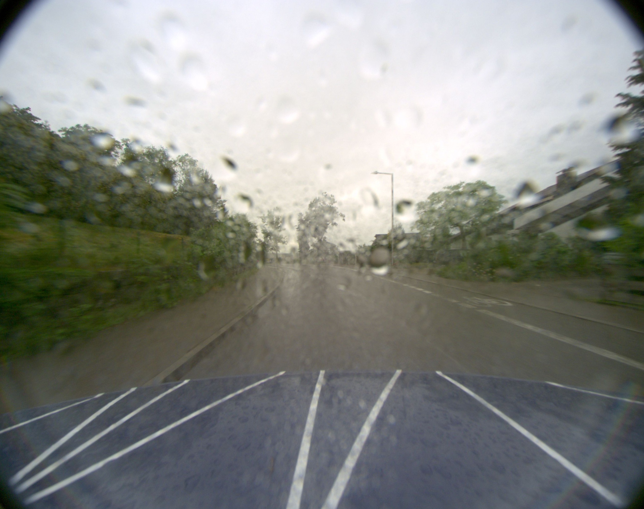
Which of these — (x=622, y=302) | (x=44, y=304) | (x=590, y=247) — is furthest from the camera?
(x=590, y=247)

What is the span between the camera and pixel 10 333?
11.0 ft

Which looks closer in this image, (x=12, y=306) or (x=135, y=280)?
(x=12, y=306)

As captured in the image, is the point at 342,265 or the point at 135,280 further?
the point at 342,265

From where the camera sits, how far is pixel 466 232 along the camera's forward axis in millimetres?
22319

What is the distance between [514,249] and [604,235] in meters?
4.07

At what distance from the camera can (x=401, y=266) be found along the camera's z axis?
19.3 metres

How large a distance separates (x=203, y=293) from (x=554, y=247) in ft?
48.1

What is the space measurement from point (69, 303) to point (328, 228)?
3747cm

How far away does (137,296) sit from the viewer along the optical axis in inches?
227

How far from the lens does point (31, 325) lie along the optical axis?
3.56 metres

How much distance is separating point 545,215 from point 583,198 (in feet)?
7.34

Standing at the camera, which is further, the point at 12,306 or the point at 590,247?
the point at 590,247

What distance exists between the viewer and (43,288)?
12.5ft

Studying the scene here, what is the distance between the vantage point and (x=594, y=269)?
8823 millimetres

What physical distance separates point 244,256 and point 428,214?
1593 centimetres

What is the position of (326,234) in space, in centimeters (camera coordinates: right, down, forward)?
(64, -464, 4607)

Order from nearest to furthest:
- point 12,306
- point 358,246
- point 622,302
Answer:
point 12,306
point 622,302
point 358,246

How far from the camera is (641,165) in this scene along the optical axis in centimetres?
898

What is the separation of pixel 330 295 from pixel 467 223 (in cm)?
1631

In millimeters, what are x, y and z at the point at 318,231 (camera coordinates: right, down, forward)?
(-898, -4844, 42148)

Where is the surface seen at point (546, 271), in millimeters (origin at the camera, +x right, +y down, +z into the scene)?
(9350, 583, 9455)

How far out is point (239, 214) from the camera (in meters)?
17.6
